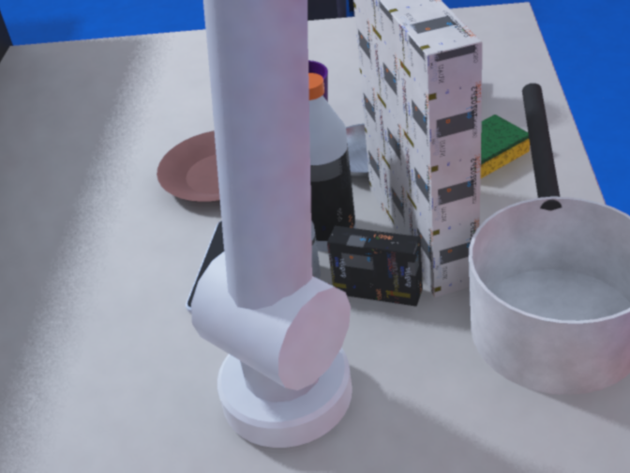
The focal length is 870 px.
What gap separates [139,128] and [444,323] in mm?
553

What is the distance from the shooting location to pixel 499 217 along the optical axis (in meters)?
0.835

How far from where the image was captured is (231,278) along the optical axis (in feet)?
2.293

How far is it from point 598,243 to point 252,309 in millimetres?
367

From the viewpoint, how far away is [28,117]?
4.111 ft

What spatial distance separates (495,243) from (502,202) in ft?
0.505

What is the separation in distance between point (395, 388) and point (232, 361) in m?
0.152

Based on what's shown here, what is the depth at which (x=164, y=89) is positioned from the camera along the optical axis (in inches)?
50.13

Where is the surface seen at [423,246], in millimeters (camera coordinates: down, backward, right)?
(10, -877, 109)

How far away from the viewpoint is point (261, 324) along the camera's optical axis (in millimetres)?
692

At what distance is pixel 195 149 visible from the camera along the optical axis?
1.123 m

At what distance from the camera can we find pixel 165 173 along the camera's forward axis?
1083 millimetres

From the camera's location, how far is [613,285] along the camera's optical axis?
2.833 ft

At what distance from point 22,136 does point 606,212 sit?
2.602 ft

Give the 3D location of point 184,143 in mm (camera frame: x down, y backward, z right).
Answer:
(-120, -1125, -168)

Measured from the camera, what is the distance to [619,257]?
839mm

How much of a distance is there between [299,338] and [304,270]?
5.4 centimetres

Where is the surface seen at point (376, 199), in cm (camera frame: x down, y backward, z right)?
(-4.3, -102.1, 7.2)
